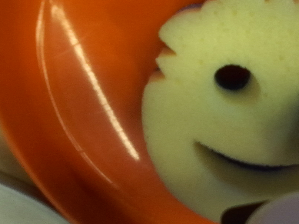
measured depth of the point at (x=142, y=142):
0.204 m.
camera-to-pale yellow smiling sponge at (x=274, y=114) distance:
0.149 m.
front-most of the point at (x=38, y=107), the point at (x=292, y=3):
The point at (x=292, y=3).
3D dist the pale yellow smiling sponge at (x=274, y=114) to the point at (x=142, y=142):
0.077 m.
range to the point at (x=276, y=135):
0.153 m.
